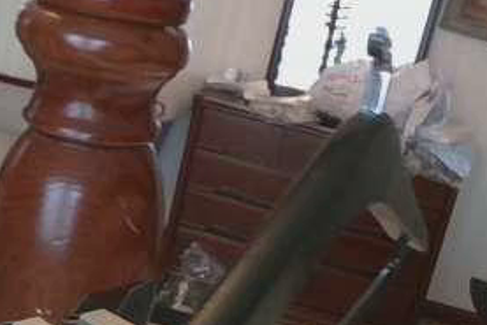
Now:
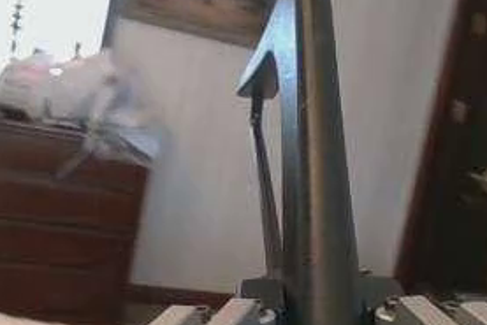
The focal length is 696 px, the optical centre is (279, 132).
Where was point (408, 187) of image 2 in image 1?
out of view
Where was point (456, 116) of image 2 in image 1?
out of view
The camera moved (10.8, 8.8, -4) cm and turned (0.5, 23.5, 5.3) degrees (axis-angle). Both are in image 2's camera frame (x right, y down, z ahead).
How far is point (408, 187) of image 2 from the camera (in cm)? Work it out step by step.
Match in image 1: out of view, so can't triangulate
Depth ≈ 398.7 cm
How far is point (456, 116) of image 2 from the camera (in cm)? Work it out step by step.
Match in image 1: out of view, so can't triangulate
Depth ≈ 386.3 cm
